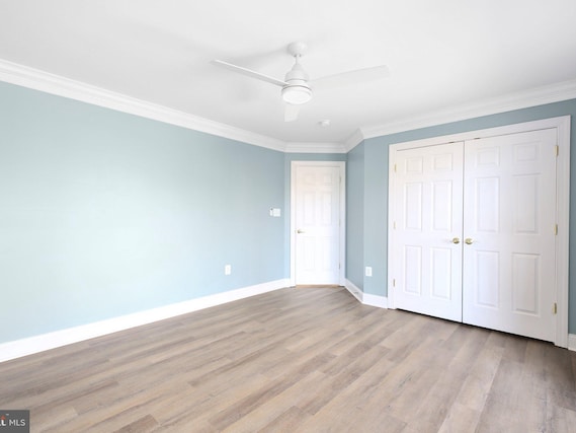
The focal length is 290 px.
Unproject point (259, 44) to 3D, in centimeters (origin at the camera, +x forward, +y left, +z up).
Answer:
(209, 21, 124)

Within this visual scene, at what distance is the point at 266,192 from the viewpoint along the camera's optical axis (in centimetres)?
469

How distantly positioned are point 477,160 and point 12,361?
479 cm

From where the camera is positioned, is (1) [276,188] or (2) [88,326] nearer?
(2) [88,326]

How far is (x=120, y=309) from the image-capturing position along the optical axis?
3070 millimetres

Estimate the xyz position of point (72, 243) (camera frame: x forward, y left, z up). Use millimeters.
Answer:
(2741, 2062, -260)

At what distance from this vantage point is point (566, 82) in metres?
2.67

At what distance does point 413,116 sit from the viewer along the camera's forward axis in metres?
3.56

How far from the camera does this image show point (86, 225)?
111 inches

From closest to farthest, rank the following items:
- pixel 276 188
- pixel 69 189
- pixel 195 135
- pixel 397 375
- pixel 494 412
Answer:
pixel 494 412, pixel 397 375, pixel 69 189, pixel 195 135, pixel 276 188

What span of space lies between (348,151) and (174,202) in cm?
290

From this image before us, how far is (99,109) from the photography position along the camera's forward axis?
9.61 ft

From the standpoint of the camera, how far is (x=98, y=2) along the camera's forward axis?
1.71 m

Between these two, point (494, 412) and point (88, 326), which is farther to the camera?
point (88, 326)

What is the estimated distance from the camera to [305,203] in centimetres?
501

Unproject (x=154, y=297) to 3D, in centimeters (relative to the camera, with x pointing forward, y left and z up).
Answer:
(334, 155, -94)

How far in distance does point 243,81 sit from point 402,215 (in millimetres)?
2504

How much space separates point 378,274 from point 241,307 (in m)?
1.90

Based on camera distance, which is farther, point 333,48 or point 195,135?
point 195,135

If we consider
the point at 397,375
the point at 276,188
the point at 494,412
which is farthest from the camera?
the point at 276,188

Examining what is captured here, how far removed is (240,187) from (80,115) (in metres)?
2.07

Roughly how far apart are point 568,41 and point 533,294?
2217 millimetres

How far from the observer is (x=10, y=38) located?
2045 mm
